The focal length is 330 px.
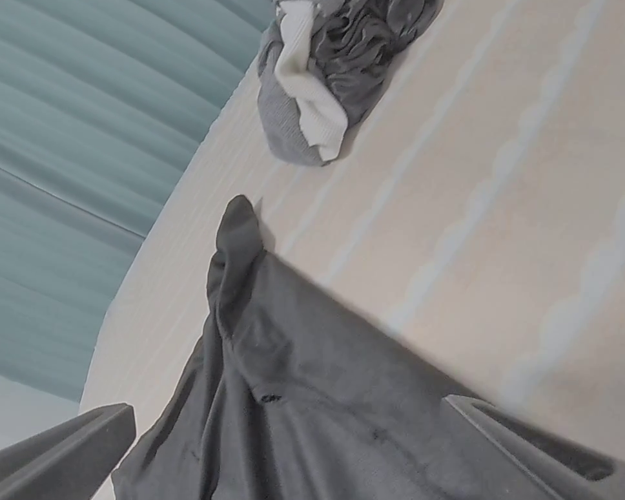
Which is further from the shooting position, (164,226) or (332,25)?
(164,226)

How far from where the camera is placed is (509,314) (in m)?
0.142

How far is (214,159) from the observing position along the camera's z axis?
2.664ft

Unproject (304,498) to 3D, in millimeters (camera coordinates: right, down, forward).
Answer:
(-2, 147, 173)

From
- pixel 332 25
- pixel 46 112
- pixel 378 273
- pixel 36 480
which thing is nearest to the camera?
pixel 36 480

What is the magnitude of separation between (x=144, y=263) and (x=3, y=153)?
107.9cm

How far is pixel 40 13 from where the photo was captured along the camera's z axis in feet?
3.159

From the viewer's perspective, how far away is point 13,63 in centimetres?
101.6

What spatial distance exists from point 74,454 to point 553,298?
0.174 meters

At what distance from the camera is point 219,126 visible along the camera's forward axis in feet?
3.360

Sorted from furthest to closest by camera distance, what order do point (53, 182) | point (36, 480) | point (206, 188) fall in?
point (53, 182) > point (206, 188) > point (36, 480)

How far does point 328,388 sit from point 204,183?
0.688 meters

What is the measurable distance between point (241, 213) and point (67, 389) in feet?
8.605

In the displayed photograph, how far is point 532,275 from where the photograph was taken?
0.140 meters

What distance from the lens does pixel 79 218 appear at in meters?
1.479

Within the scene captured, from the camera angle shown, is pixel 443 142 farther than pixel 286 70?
No

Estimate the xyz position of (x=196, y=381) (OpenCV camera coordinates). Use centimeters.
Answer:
(-12.5, 14.6, 34.2)

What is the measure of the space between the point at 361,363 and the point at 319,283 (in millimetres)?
87

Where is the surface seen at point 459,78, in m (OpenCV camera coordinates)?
(0.114, -0.128, 0.228)

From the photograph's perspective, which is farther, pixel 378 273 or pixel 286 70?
pixel 286 70

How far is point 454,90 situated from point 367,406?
0.737ft

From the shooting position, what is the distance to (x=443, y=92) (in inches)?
9.33

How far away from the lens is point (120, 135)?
137.1 centimetres
